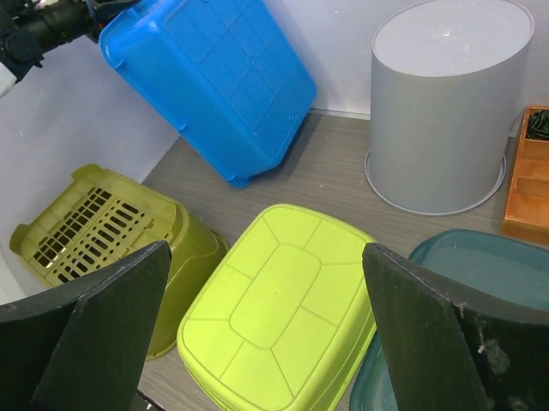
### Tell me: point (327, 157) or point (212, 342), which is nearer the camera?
point (212, 342)

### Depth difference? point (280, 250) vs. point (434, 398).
about 467 mm

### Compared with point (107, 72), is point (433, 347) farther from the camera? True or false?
false

